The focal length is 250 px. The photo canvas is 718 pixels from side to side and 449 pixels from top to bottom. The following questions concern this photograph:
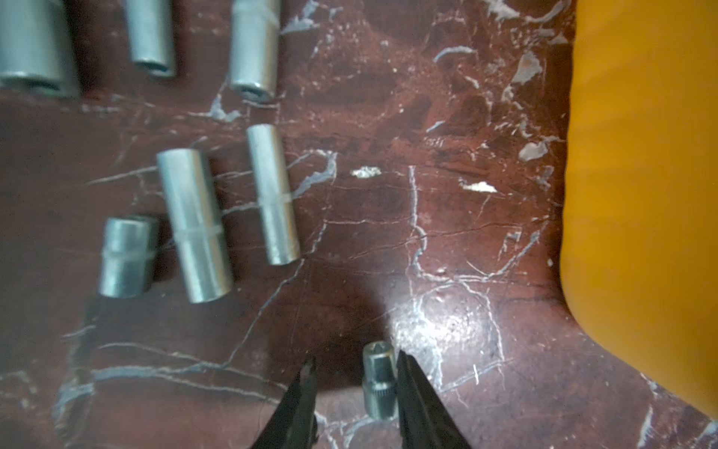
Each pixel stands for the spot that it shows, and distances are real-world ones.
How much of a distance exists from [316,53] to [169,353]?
4.82 inches

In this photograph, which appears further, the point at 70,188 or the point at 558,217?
the point at 558,217

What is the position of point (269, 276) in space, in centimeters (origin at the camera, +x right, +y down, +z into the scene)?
(-3.6, 2.0, 10.0)

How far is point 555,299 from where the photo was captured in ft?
0.38

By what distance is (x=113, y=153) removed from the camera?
0.294 ft

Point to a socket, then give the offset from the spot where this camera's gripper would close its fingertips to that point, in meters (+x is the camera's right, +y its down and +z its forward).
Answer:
[378, 382], offset (0.007, 0.004, -0.004)

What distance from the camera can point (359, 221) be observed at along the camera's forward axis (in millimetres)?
102

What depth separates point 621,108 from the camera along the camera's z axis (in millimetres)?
78

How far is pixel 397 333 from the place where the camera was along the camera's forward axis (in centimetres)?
10.9

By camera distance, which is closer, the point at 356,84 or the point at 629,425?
the point at 356,84

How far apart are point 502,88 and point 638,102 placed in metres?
0.04

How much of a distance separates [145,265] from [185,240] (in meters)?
0.02

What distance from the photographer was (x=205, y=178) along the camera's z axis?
0.09m

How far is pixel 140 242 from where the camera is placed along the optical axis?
8.4 centimetres

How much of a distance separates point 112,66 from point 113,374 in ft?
0.35

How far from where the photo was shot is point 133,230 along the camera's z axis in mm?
82

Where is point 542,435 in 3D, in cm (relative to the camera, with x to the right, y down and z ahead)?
(9.0, 9.7, 12.3)
